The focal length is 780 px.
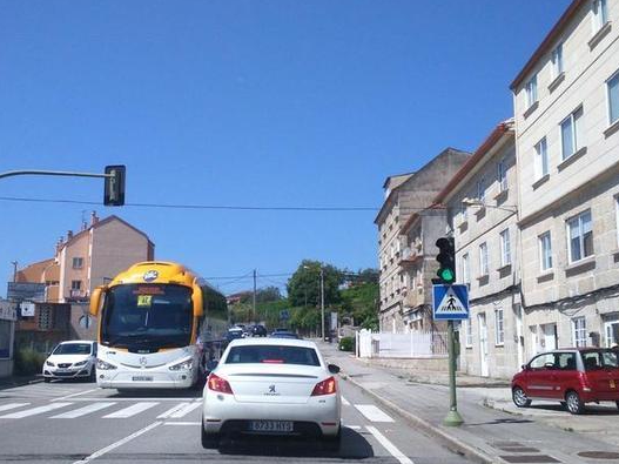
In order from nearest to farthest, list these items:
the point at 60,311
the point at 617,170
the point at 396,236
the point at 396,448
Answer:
the point at 396,448
the point at 617,170
the point at 60,311
the point at 396,236

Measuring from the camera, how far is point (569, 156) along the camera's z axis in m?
23.3

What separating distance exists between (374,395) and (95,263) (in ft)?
194

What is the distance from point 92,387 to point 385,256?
43.2 meters

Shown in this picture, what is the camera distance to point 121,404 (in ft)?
61.8

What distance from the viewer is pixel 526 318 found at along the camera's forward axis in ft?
88.0

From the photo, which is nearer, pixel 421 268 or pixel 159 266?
pixel 159 266

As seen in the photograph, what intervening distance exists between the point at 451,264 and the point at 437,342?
2821 cm

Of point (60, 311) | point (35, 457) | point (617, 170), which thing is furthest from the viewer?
point (60, 311)

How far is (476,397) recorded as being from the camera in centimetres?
2171

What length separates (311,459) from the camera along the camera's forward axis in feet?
33.6

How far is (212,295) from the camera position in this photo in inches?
1049

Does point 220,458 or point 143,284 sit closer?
point 220,458

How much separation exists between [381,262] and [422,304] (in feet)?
82.0

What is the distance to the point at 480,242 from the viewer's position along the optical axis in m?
33.6

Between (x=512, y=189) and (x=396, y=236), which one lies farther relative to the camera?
(x=396, y=236)

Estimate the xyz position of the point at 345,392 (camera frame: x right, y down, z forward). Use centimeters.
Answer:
(112, 500, 2453)

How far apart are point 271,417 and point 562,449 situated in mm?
4336

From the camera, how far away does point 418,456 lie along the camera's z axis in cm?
1102

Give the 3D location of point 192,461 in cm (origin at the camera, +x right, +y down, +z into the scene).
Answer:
(-148, 289, 985)

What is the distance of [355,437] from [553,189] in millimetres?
14173

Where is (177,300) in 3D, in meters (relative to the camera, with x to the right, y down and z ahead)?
(-3.47, 1.79, 20.49)

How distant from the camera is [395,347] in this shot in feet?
144
